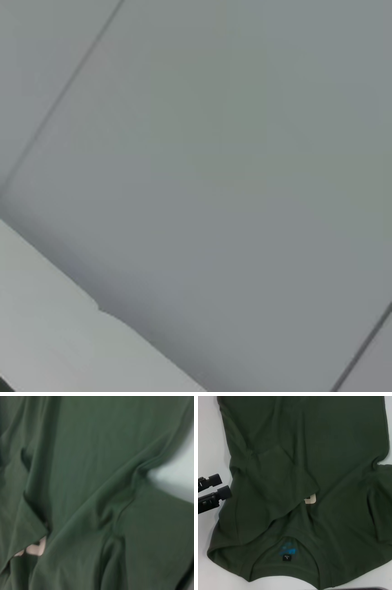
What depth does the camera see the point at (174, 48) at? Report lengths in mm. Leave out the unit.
1060
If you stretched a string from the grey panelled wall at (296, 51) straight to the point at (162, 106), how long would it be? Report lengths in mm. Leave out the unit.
140
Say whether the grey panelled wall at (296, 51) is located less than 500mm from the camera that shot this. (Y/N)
N
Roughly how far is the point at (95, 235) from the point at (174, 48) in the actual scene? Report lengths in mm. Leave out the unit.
197
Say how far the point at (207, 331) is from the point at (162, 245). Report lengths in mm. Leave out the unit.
90
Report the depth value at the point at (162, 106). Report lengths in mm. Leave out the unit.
1058
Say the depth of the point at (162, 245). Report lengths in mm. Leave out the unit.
1039
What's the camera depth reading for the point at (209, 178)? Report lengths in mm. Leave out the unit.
1030
